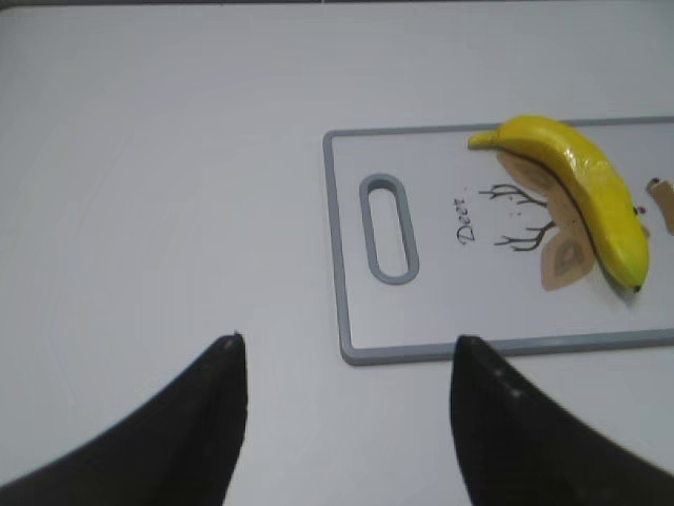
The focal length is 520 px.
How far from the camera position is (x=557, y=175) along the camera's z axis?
0.461 meters

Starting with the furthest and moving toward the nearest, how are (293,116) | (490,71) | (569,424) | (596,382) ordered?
1. (490,71)
2. (293,116)
3. (596,382)
4. (569,424)

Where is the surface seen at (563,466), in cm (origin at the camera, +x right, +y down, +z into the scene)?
(3.0, 3.1, 7.0)

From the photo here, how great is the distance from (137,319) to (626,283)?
0.365 meters

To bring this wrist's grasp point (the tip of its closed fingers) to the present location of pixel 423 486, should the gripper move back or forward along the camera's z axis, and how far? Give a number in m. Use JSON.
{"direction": "forward", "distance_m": 0.205}

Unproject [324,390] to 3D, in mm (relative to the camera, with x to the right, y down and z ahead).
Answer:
(-10, 106, 360)

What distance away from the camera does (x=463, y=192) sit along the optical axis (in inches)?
17.98

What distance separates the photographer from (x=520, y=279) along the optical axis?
0.406 metres

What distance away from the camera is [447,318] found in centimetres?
38.7

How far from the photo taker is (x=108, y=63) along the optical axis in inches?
22.32

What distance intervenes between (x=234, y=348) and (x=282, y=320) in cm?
28.6

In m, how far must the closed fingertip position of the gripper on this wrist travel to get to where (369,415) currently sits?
0.247

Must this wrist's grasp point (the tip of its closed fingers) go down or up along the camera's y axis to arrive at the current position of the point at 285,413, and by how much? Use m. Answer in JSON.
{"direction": "down", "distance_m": 0.086}

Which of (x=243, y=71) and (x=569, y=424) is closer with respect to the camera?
(x=569, y=424)

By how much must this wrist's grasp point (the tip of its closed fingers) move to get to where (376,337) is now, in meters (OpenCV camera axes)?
(0.025, 0.041, 0.258)

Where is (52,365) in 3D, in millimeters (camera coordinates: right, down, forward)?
(-204, 90, 370)

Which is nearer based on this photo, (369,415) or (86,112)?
(369,415)

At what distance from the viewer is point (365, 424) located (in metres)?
0.347

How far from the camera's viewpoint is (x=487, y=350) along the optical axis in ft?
0.361

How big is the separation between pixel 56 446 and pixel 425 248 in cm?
29.7

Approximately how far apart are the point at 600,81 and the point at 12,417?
0.602m

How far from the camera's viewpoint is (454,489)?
1.062ft

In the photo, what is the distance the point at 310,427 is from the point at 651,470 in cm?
29.8

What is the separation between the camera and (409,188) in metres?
0.460

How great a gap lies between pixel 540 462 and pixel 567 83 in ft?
1.810

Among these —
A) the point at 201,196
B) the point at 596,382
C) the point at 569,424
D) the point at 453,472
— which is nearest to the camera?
the point at 569,424

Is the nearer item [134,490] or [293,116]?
[134,490]
